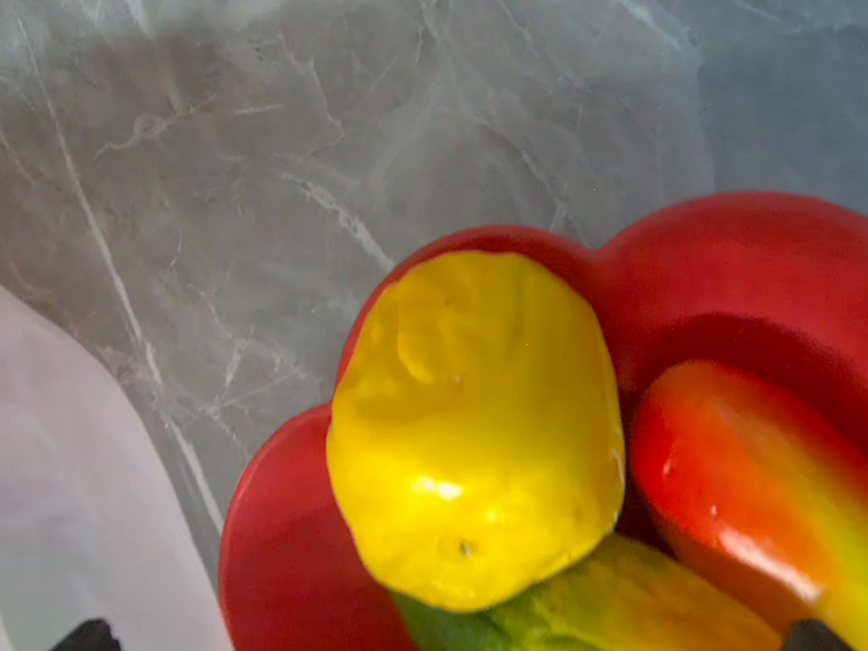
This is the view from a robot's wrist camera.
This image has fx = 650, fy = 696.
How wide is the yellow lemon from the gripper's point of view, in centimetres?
Approximately 6.7 centimetres.
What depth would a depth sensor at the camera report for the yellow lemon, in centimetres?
I'd estimate 13.3 centimetres.
